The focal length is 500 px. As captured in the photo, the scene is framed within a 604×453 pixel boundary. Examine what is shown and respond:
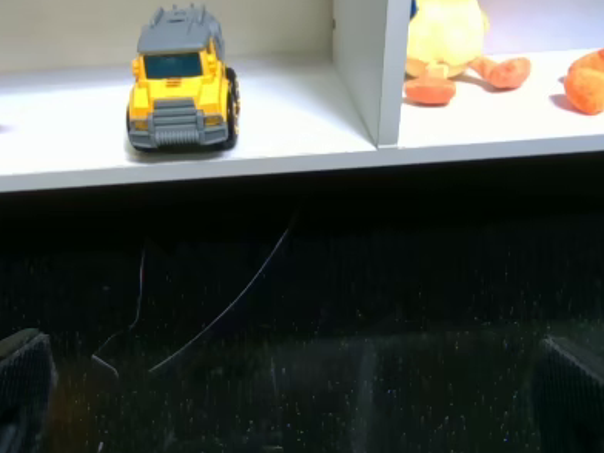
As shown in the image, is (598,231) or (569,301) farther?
(598,231)

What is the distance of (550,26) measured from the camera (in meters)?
0.424

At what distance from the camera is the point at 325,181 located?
443mm

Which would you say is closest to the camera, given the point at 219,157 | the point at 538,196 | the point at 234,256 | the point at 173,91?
the point at 173,91

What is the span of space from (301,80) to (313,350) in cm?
21.4

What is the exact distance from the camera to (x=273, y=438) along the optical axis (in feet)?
0.800

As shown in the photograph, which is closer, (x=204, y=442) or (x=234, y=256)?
(x=204, y=442)

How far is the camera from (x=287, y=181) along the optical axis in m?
0.444

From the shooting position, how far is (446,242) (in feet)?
1.217

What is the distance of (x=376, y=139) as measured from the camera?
298mm

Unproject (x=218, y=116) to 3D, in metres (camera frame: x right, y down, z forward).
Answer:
(-0.046, -0.061, 0.271)

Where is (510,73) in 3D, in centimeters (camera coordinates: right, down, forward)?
(14.3, -10.6, 35.4)

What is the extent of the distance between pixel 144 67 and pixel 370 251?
0.197 metres

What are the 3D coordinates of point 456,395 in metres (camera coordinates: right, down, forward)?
(0.079, 0.087, 0.265)

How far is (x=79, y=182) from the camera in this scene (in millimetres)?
288

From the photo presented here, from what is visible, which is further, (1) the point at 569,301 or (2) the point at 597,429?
(1) the point at 569,301

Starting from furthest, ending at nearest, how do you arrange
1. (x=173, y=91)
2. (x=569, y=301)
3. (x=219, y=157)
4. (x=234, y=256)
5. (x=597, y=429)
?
(x=234, y=256), (x=569, y=301), (x=219, y=157), (x=173, y=91), (x=597, y=429)

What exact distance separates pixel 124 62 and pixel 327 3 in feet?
0.619

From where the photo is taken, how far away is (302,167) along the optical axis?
299 mm

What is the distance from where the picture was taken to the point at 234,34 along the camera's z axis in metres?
0.436

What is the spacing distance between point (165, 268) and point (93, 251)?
63mm

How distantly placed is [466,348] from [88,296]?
0.782 feet

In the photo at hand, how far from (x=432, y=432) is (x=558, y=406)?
172 millimetres
